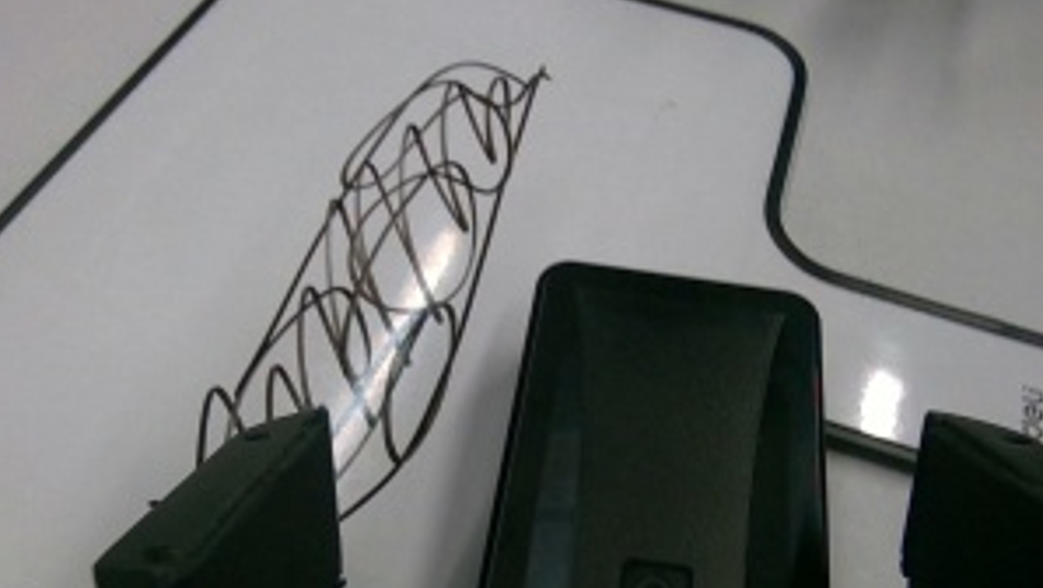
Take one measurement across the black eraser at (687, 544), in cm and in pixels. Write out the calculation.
True size ≈ 4.9 cm
Edges: (488, 544), (827, 544)
Apparent size = 827 - 488 = 339 px
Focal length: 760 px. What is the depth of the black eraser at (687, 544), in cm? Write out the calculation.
Distance = focal length × true size / apparent size = 760 × 4.9 / 339 = 11.0 cm
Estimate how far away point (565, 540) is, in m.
0.11
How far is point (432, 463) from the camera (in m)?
0.14
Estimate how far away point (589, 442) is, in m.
0.11
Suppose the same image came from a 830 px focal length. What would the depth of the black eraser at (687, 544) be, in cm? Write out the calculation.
Distance = focal length × true size / apparent size = 830 × 4.9 / 339 = 12.0 cm
